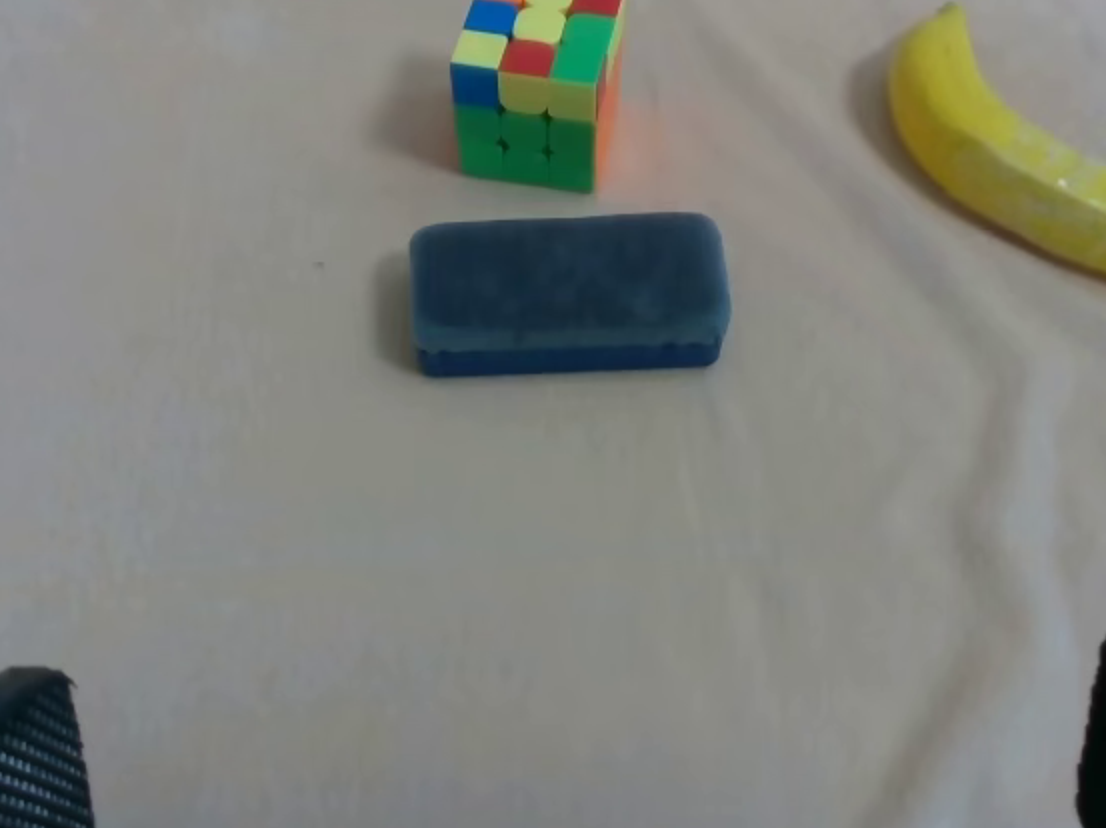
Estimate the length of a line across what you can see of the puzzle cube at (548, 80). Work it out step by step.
Physical span ≈ 6.8 cm
Endpoints: (450, 66), (617, 90)
Span in the image = √((617 - 450)² + (90 - 66)²) = 169 px
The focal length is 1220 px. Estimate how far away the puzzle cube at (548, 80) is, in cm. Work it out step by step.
Depth = focal length × physical span / span in the image = 1220 × 6.8 / 169 = 49.1 cm
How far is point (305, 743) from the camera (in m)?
0.37
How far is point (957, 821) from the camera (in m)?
0.36
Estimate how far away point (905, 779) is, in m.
0.36
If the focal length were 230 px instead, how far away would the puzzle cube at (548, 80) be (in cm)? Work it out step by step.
Depth = focal length × physical span / span in the image = 230 × 6.8 / 169 = 9.3 cm
